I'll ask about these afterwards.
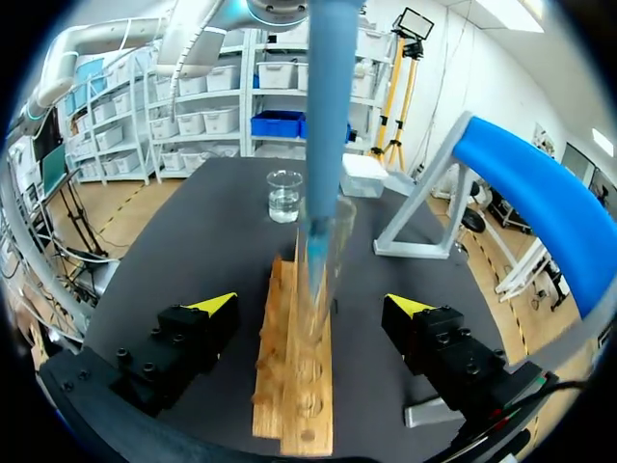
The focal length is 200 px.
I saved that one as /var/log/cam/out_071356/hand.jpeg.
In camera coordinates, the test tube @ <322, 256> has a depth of 3.1 inches.
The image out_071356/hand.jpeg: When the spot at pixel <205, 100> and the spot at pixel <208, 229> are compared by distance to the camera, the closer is the spot at pixel <208, 229>.
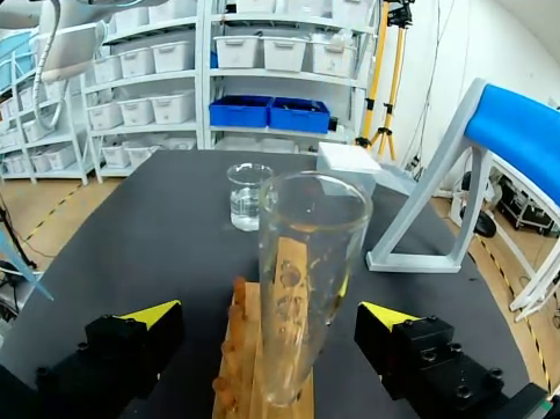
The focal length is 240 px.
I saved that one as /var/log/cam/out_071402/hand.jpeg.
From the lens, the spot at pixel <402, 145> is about 88.0 inches away.
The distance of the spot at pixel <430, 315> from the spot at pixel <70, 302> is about 17.9 inches.
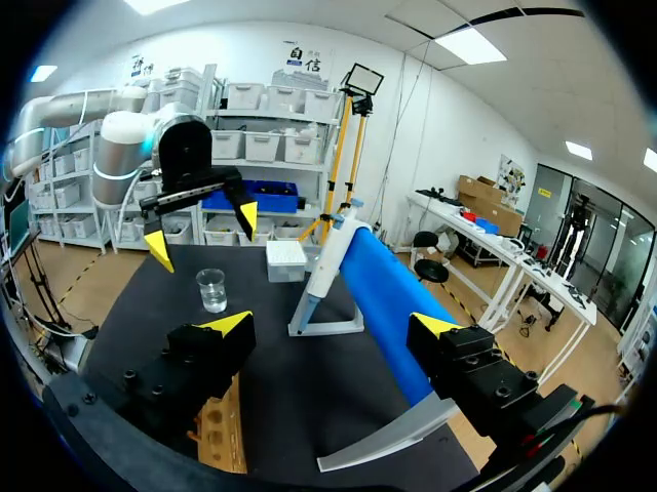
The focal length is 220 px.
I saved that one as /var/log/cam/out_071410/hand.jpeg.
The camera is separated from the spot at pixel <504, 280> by 47.9 inches.
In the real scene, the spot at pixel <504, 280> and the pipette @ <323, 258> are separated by 63.5 inches, point to point.
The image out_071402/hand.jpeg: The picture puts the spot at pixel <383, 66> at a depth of 70.5 inches.
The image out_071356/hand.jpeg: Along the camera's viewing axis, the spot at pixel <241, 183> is 19.4 inches out.
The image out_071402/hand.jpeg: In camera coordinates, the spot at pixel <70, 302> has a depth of 8.1 inches.
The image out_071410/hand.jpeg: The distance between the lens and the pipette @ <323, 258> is 11.4 inches.
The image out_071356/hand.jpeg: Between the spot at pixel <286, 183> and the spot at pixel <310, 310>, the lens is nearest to the spot at pixel <310, 310>.
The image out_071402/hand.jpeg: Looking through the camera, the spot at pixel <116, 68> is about 56.6 inches away.
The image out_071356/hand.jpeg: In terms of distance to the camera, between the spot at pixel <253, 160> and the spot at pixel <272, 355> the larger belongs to the spot at pixel <253, 160>.
